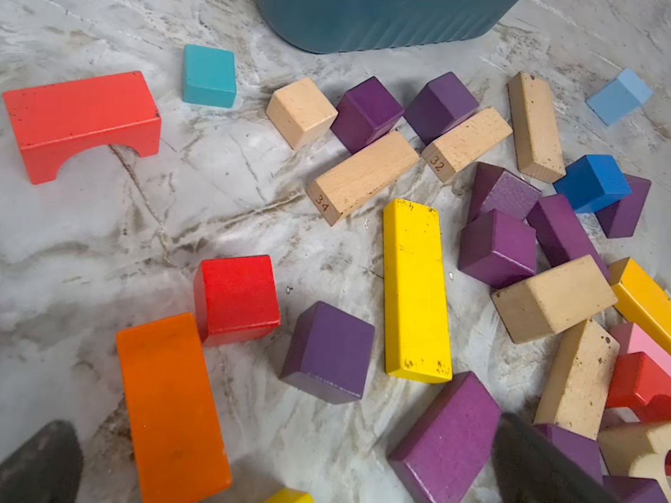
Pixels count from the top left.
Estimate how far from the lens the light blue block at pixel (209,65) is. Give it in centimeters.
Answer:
About 23.0 centimeters.
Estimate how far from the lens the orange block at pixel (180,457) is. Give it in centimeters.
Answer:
About 13.9 centimeters.
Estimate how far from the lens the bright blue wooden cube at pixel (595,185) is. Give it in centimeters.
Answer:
About 27.9 centimeters.
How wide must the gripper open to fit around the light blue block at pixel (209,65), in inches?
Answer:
About 1.1 inches.
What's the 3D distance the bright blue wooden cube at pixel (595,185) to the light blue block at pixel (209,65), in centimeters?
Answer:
About 26.2 centimeters.
